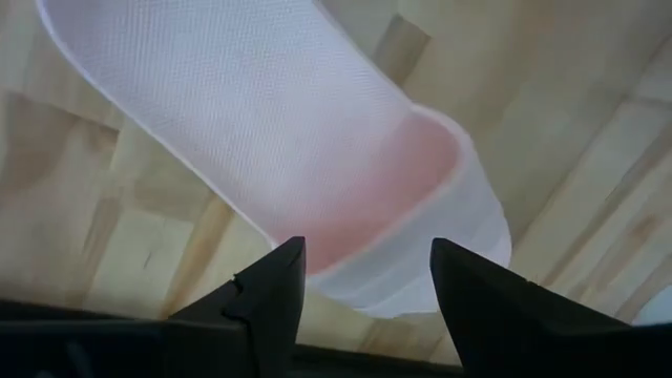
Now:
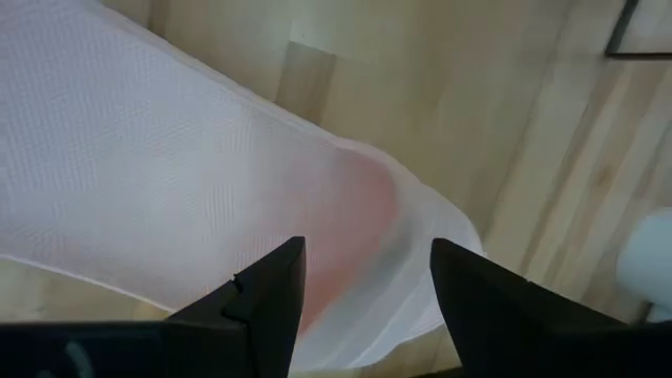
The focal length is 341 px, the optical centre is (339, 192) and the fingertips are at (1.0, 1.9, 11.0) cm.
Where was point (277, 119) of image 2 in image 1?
[368, 69]
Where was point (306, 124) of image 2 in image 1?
[390, 83]
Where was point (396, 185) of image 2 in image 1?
[456, 156]
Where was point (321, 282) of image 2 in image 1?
[350, 233]
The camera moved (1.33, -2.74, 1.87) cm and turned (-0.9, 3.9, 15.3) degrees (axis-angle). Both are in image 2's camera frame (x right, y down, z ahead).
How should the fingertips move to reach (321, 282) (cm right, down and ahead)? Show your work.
Match in image 1: (350, 233)
Lens distortion: small
With the camera's turn undone = (350, 233) rotated by (0.9, -3.9, -15.3) degrees = (337, 226)
Parallax in y = 226 - 282 = -56 px
Pixels from centre = 226 - 192 = 34 px
Depth = (focal length · move down - pixels from centre · move ahead) / parallax = (341 · (-2.74) - 34 · 1.87) / (-56) = (-934.34 - 63.58) / (-56) = -997.92 / (-56) = 17.8 cm
Right of the camera = (x - centre x) · depth / focal length = (321 - 339) · 17.8 / 341 = -0.9 cm
Down from the camera = (y - centre y) · depth / focal length = (282 - 192) · 17.8 / 341 = 4.7 cm
From the fingertips = (right, down, depth) - fingertips = (-0.9, 4.7, 17.8) - (1.0, 1.9, 11.0) = (-1.9, 2.8, 6.8) cm
Would closing now pinch that exact spot? no
